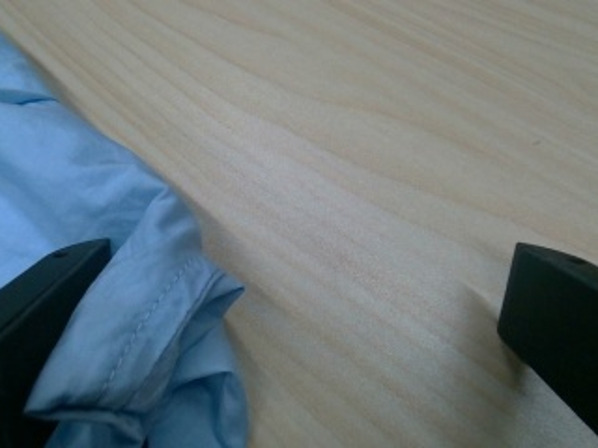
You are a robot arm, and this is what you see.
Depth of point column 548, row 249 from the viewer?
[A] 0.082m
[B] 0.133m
A
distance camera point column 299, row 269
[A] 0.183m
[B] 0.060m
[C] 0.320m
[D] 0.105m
D
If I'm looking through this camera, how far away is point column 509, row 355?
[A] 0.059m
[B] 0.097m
B
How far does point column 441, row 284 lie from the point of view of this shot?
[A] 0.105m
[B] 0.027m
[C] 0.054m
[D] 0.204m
A
